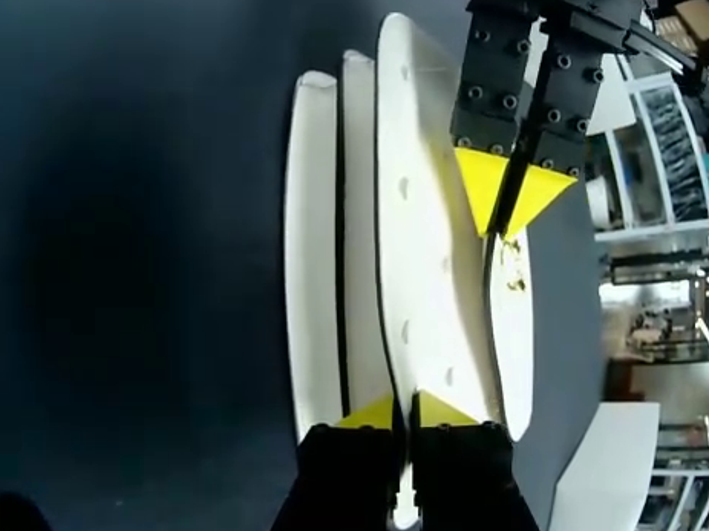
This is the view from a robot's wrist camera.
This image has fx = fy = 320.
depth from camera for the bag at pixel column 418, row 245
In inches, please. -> Approximately 4.6 inches.
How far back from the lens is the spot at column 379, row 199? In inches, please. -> Approximately 4.1 inches.
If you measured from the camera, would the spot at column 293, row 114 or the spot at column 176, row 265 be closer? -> The spot at column 176, row 265.
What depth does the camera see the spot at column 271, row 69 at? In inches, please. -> Approximately 5.5 inches.
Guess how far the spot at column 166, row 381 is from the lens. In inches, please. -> Approximately 4.0 inches.
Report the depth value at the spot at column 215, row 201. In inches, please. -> Approximately 4.8 inches.
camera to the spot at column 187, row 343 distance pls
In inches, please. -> Approximately 4.3 inches.
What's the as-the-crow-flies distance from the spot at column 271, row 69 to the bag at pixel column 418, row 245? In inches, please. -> Approximately 4.6 inches.
